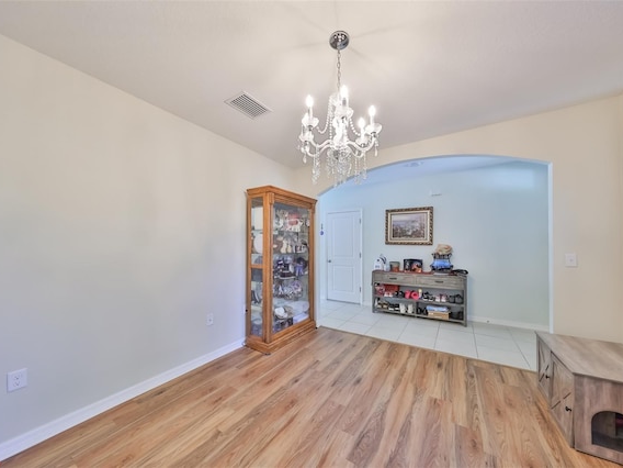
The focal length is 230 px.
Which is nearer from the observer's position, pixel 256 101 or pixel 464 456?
pixel 464 456

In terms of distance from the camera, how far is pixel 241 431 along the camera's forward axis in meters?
1.59

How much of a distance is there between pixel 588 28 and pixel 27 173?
11.5 feet

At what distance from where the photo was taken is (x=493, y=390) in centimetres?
193

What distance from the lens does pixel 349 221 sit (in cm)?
497

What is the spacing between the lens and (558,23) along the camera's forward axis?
126 cm

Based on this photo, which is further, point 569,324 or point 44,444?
point 569,324

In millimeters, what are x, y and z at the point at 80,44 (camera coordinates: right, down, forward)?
(-1463, -1206, 1537)

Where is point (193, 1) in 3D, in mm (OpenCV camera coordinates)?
(-616, -1225, 1251)

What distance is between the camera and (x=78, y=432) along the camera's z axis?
1631 mm

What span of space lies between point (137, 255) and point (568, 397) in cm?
328

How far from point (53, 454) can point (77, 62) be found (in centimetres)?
253

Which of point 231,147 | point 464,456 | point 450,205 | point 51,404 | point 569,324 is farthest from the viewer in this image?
point 450,205

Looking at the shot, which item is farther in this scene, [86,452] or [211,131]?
[211,131]

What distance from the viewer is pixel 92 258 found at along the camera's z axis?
5.89 feet

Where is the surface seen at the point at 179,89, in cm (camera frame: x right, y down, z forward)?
(-107, -118, 195)

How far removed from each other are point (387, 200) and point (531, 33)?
3.27m

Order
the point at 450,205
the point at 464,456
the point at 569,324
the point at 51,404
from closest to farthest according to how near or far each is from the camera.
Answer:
the point at 464,456 < the point at 51,404 < the point at 569,324 < the point at 450,205

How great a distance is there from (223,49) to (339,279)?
4329 mm

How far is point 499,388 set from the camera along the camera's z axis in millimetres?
1954

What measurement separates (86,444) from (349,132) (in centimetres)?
332

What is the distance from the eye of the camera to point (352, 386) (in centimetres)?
206

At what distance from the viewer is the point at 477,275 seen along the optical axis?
3.75 m
